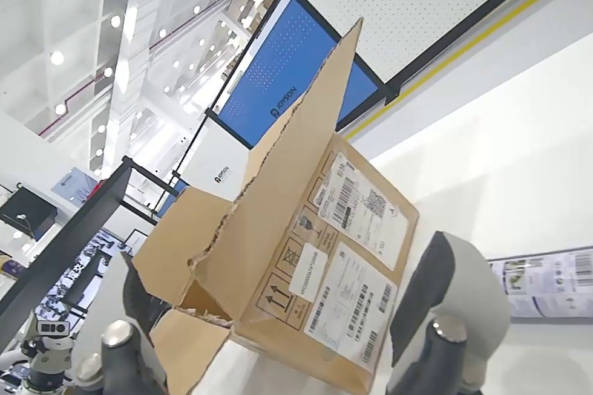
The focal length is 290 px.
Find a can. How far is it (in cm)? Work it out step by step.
Pixel: (560, 279)
Edges: (557, 250), (566, 323)
Apparent size = √((566 - 557)² + (323 - 250)²) = 74 px
Physical size ≈ 4.7 cm
Depth = focal length · physical size / apparent size = 290 · 4.7 / 74 = 18.4 cm
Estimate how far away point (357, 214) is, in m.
0.316
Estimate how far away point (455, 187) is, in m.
0.350
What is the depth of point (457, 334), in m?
0.071
